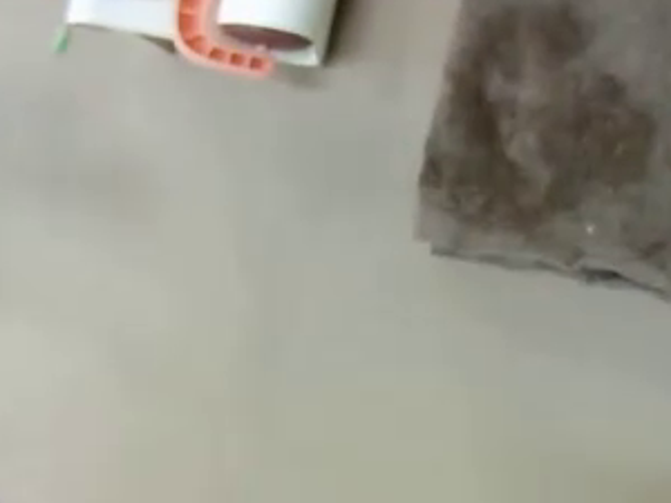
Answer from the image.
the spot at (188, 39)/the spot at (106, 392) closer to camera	The spot at (188, 39).
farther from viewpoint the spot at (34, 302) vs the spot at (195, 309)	The spot at (34, 302).
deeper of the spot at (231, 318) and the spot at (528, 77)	The spot at (231, 318).
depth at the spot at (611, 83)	268 millimetres.
